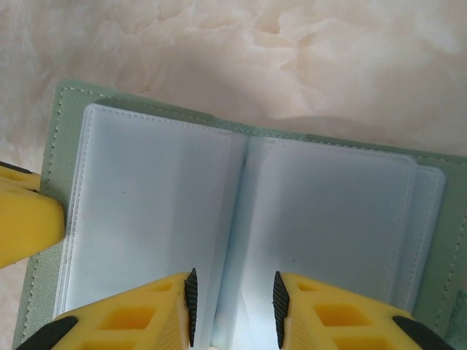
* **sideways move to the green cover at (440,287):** right by 6.7 centimetres
